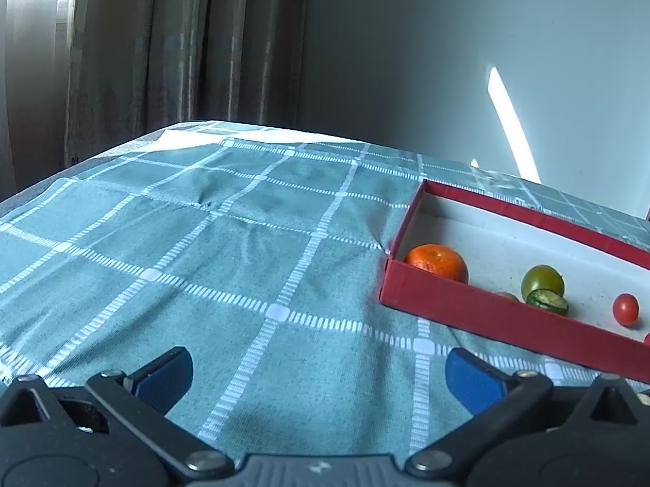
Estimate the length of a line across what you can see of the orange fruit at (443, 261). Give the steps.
Real size ≈ 3.9 cm
Opposite edges: (411, 249), (467, 270)
Apparent size = √((467 - 411)² + (270 - 249)²) = 60 px
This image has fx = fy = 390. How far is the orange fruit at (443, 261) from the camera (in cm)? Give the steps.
Depth = focal length · real size / apparent size = 390 · 3.9 / 60 = 25.4 cm
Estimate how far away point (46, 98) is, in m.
0.57
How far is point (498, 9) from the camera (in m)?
0.85
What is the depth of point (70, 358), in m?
0.16
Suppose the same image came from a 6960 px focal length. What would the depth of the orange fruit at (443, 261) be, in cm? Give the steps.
Depth = focal length · real size / apparent size = 6960 · 3.9 / 60 = 452.4 cm
